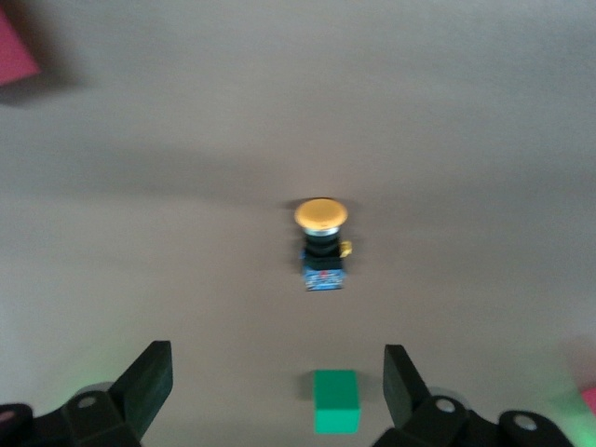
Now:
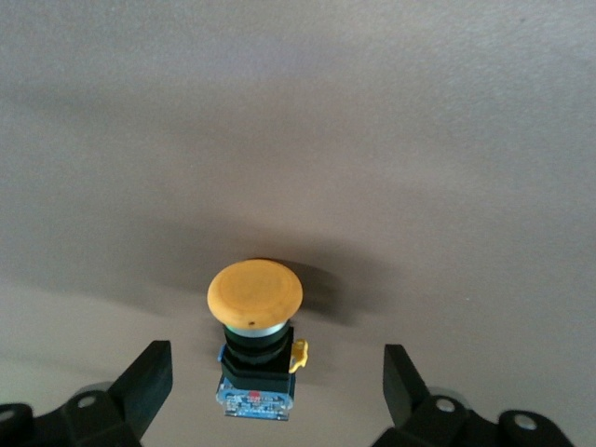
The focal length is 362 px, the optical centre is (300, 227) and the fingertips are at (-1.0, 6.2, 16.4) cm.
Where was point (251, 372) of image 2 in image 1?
[321, 258]
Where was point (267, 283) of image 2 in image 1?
[327, 209]
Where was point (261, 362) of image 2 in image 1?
[326, 252]
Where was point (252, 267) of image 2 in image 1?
[319, 202]
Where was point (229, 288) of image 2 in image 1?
[307, 212]
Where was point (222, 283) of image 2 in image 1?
[303, 210]
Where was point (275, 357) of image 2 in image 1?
[333, 248]
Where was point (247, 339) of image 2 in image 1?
[317, 237]
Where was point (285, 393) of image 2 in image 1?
[340, 269]
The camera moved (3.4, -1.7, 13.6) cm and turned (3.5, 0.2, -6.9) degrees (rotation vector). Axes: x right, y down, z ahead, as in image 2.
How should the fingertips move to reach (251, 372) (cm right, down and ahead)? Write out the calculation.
Same point in image 1: (321, 258)
Lens distortion: small
With the camera's turn undone = (321, 258) rotated by (-3.5, -0.2, 6.9) degrees = (315, 283)
Parallax in y = 283 - 372 = -89 px
Pixels from centre = 283 - 227 = 56 px
Depth = (focal length * move down - pixels from centre * move ahead) / parallax = (362 * (-1.7) - 56 * 13.6) / (-89) = (-615.4 - 761.6) / (-89) = -1377 / (-89) = 15.5 cm
Right of the camera = (x - centre x) * depth / focal length = (251 - 300) * 15.5 / 362 = -2.1 cm
Down from the camera = (y - centre y) * depth / focal length = (372 - 227) * 15.5 / 362 = 6.2 cm
From the fingertips = (right, down, depth) - fingertips = (-2.1, 6.2, 15.5) - (-1.0, 6.2, 16.4) = (-1.1, 0.0, -0.9) cm
Between the fingers? yes
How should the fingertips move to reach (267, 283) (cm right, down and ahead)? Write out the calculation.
Same point in image 1: (327, 209)
Lens distortion: small
With the camera's turn undone = (327, 209) rotated by (-3.5, -0.2, 6.9) degrees = (326, 234)
Parallax in x = 326 - 267 = 59 px
Pixels from centre = 326 - 300 = 26 px
Depth = (focal length * move right - pixels from centre * move ahead) / parallax = (362 * 3.4 - 26 * 13.6) / 59 = (1230.8 - 353.6) / 59 = 877.2 / 59 = 14.9 cm
Right of the camera = (x - centre x) * depth / focal length = (267 - 300) * 14.9 / 362 = -1.4 cm
Down from the camera = (y - centre y) * depth / focal length = (283 - 227) * 14.9 / 362 = 2.3 cm
From the fingertips = (right, down, depth) - fingertips = (-1.4, 2.3, 14.9) - (-1.0, 6.2, 16.4) = (-0.4, -3.9, -1.5) cm
Between the fingers? no
